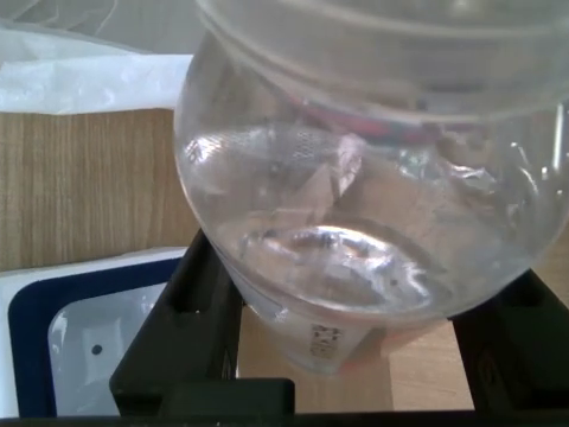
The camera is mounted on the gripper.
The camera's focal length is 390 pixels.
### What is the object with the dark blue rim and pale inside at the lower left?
It looks like a shallow tray or dish.

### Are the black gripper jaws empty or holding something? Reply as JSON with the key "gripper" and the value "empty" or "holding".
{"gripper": "holding"}

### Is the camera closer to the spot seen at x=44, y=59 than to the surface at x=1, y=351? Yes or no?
No.

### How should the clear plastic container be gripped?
Gently by its sides, without squashing it.

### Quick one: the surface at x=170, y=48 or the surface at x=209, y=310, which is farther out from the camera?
The surface at x=170, y=48.

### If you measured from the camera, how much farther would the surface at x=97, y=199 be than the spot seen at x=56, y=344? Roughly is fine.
0.08 metres.

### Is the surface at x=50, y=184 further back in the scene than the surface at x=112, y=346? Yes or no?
Yes.

